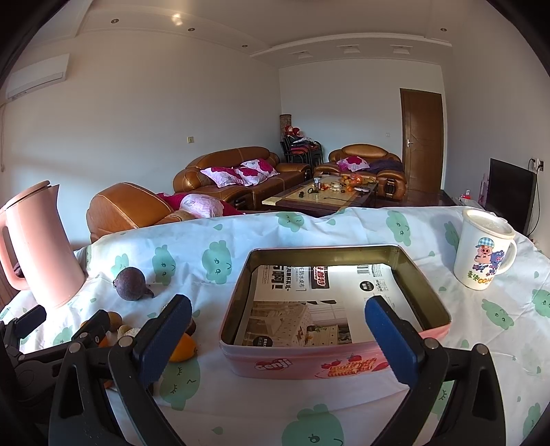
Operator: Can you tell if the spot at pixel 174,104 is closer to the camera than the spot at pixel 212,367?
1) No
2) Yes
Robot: 1
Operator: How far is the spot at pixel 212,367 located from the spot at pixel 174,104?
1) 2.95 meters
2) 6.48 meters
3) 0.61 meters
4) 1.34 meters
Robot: 1
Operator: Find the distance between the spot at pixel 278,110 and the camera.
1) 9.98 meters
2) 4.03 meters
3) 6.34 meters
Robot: 2
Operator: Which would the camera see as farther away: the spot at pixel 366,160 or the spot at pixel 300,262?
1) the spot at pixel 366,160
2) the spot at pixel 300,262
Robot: 1
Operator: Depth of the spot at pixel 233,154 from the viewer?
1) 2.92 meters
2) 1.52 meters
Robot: 1
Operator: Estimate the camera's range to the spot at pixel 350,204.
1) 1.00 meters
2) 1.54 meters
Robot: 2
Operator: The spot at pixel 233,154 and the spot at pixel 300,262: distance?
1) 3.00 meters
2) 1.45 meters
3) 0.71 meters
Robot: 1
